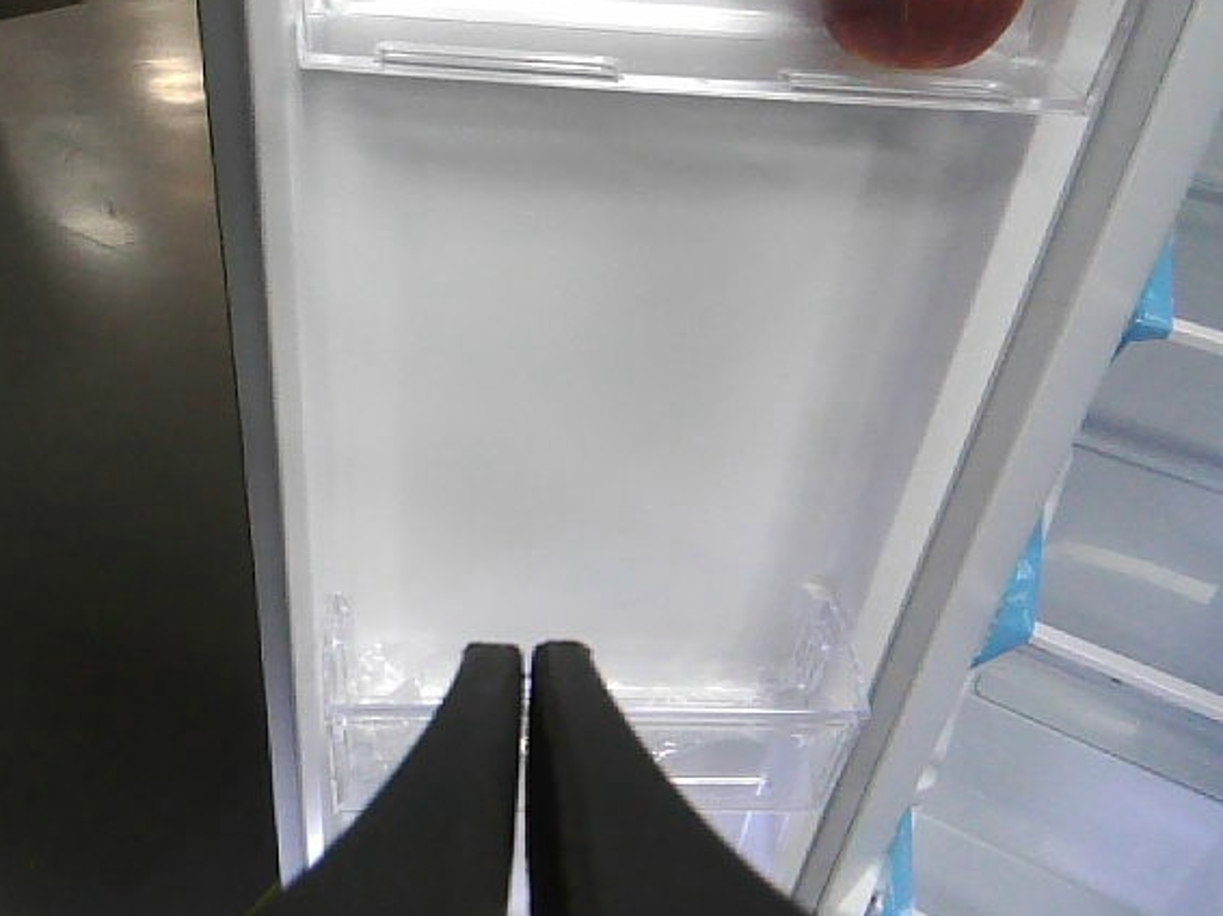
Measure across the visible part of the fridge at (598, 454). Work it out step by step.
Physical size ≈ 39.4 cm
Endpoints: (245, 454), (1068, 454)
Apparent size = 1068 - 245 = 823 px
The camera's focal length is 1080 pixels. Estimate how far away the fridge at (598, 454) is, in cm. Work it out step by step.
Depth = focal length * physical size / apparent size = 1080 * 39.4 / 823 = 51.7 cm
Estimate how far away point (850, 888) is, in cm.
79.1
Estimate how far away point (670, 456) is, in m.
0.53
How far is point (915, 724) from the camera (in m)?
0.65
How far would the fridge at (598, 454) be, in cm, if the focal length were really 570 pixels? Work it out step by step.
Depth = focal length * physical size / apparent size = 570 * 39.4 / 823 = 27.3 cm
